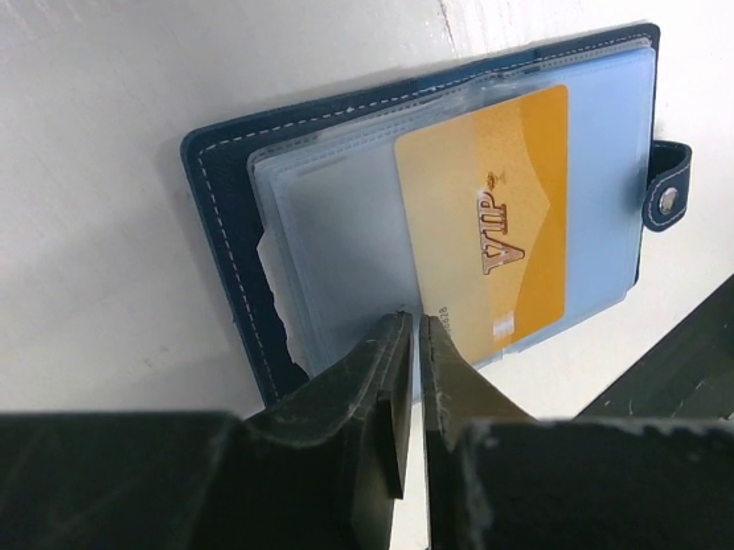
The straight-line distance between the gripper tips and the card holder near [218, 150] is 0.07 m.
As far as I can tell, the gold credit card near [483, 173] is 0.14 m from the camera.
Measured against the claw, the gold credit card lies right.
